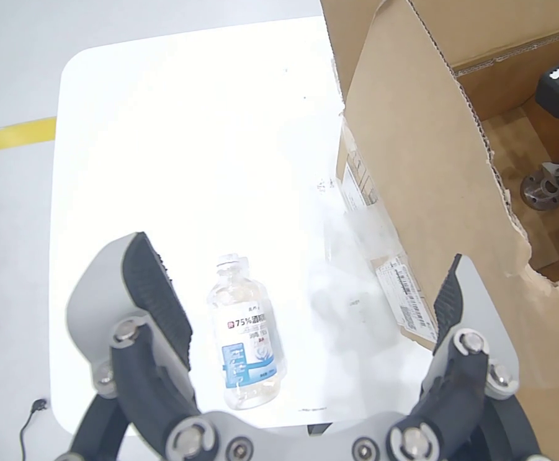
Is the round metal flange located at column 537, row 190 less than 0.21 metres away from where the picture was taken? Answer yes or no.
no
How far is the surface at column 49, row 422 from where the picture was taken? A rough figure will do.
about 1.00 metres
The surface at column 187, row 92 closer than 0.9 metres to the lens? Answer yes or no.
yes
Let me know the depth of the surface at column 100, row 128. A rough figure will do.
about 0.49 metres
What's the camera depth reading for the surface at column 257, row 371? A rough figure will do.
about 0.33 metres
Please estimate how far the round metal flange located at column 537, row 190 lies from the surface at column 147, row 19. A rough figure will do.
about 1.57 metres
